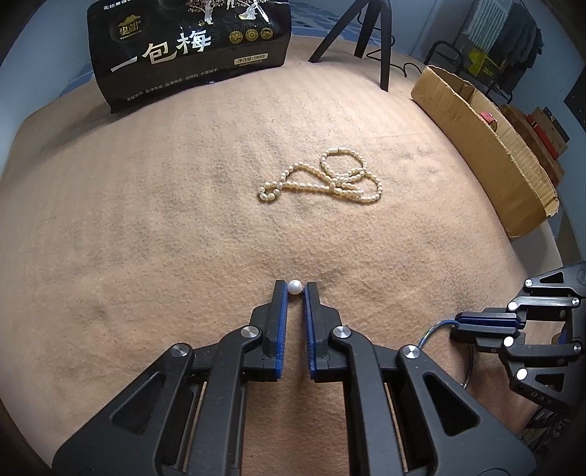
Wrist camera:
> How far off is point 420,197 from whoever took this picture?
171 millimetres
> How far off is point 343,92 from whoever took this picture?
231 millimetres
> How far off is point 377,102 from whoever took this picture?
235 millimetres
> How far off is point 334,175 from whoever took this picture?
164 millimetres
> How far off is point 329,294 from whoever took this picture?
126 millimetres
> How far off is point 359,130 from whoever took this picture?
197 millimetres
